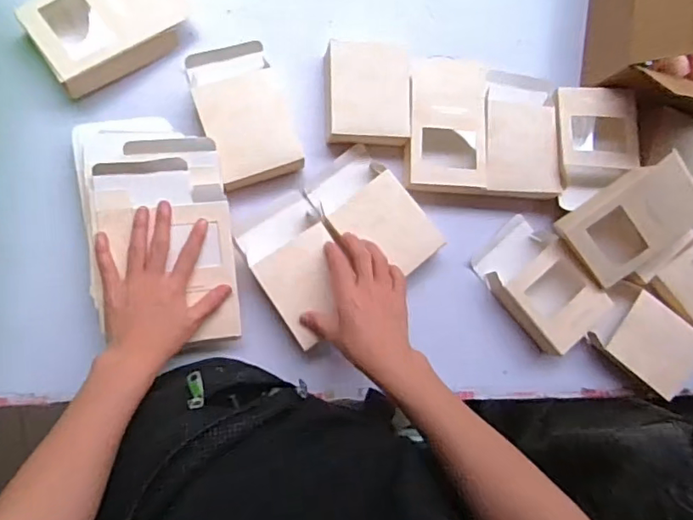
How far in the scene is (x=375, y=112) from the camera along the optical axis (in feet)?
1.958

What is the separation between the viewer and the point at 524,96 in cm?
65.9

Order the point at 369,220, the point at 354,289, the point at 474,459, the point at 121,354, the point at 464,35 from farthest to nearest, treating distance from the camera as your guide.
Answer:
the point at 464,35 > the point at 369,220 > the point at 354,289 > the point at 121,354 > the point at 474,459

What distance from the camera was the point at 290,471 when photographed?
458mm

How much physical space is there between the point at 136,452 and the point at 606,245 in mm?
519

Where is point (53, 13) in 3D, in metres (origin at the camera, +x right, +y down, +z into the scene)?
(-0.292, -0.246, 0.538)

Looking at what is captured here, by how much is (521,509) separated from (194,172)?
0.412 meters

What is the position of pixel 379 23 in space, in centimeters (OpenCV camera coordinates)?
(3.9, -28.3, 64.4)

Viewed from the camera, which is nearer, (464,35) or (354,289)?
(354,289)

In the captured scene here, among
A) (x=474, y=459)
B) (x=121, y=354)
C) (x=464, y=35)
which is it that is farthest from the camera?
(x=464, y=35)

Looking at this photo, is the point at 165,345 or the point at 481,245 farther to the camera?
the point at 481,245

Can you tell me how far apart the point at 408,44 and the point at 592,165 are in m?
0.267

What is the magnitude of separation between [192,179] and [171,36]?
16.9cm

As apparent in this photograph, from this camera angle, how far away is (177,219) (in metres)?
0.535

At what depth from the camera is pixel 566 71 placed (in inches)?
26.92

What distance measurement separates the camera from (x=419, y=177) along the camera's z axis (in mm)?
605

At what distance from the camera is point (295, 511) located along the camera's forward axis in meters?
0.455

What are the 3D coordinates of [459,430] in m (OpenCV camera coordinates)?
(0.091, 0.137, 0.433)

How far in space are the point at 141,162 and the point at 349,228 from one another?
0.725 feet

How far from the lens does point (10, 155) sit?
0.555 meters

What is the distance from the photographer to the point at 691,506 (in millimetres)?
612

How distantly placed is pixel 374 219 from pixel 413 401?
0.214m

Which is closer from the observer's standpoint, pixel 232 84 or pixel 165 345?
pixel 165 345
